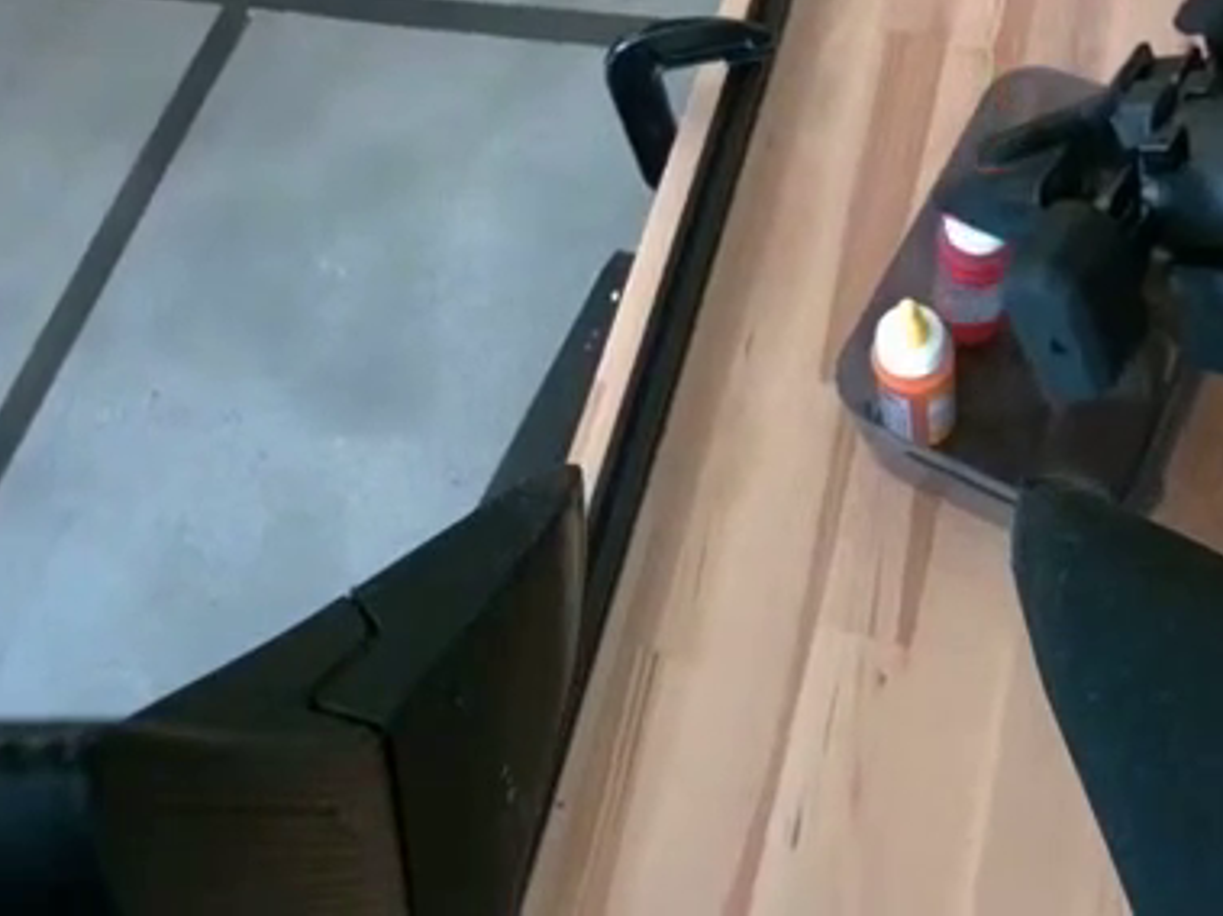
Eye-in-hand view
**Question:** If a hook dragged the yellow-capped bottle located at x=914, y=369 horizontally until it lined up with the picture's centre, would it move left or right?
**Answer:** Left.

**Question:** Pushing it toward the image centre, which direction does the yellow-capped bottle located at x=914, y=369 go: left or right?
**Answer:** Left.

